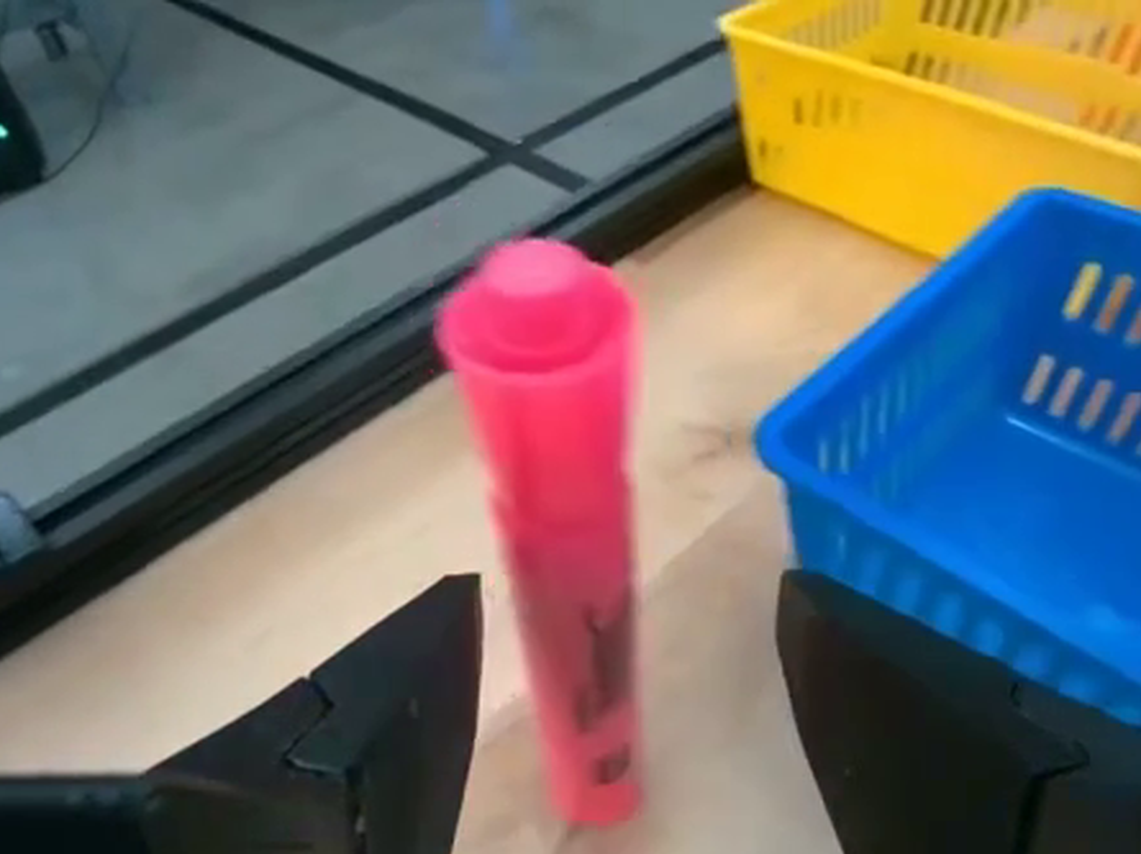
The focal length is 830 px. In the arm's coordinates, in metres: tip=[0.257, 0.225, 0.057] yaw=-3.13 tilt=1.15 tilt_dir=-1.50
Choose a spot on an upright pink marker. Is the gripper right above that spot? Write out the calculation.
Upright pink marker: pixel (562, 516)
Going straight down, the gripper lands at: (638, 614)
Error right in the picture ≈ -0.007 m
Error up in the picture ≈ -0.005 m, ignoring height (the point only appears above the landing spot because of the viewpoint)
Picture right, in the arm's axes = (cos(yaw), sin(yaw)) = (cos(-3.13), sin(-3.13)) = (-1.000, -0.012)
Picture up, in the arm's axes = (-sin(yaw), cos(yaw)) = (0.012, -1.000)
Move = error right × picture right + error up × picture up = -0.007 × (-1.000, -0.012) + (-0.005) × (0.012, -1.000) = (0.007, 0.005) m
New position = tip + move = (0.257, 0.225) + (0.007, 0.005) = (0.264, 0.230) m
Distance to move = √(0.007² + 0.005²) = 0.009 m
Lined up (within 0.02 m)? 0.009 < 0.02, so yes
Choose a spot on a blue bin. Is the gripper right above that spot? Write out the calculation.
Blue bin: pixel (1121, 488)
Going straight down, the gripper lands at: (638, 614)
Error right in the picture ≈ 0.116 m
Error up in the picture ≈ 0.074 m
Picture right, in the arm's axes = (cos(yaw), sin(yaw)) = (cos(-3.13), sin(-3.13)) = (-1.000, -0.012)
Picture up, in the arm's axes = (-sin(yaw), cos(yaw)) = (0.012, -1.000)
Move = error right × picture right + error up × picture up = 0.116 × (-1.000, -0.012) + 0.074 × (0.012, -1.000) = (-0.115, -0.075) m
New position = tip + move = (0.257, 0.225) + (-0.115, -0.075) = (0.142, 0.150) m
Distance to move = √((-0.115)² + (-0.075)²) = 0.137 m
Lined up (within 0.02 m)? 0.137 ≥ 0.02, so no
